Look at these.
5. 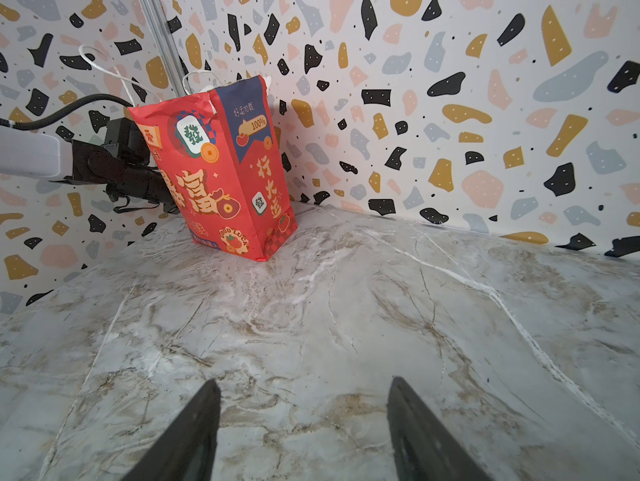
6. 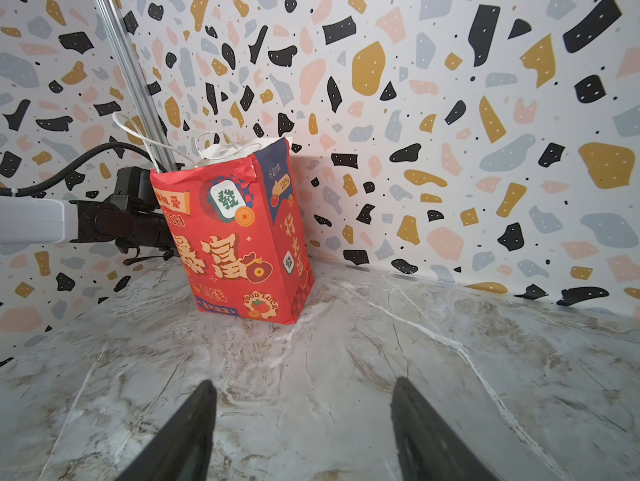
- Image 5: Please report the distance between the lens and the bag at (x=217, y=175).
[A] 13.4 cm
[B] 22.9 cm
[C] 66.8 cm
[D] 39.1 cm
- [D]
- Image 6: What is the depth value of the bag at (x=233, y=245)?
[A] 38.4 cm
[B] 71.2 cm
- [A]
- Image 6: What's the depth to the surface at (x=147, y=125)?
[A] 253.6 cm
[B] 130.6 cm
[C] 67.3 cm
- [C]
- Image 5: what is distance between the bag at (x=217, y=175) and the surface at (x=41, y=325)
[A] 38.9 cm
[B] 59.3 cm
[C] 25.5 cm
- [A]
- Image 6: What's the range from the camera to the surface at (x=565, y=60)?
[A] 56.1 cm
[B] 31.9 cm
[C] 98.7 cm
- [B]
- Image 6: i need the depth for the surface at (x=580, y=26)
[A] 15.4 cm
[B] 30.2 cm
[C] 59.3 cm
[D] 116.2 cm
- [B]
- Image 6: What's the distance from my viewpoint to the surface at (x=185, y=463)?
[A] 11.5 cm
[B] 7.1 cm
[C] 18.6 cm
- [B]
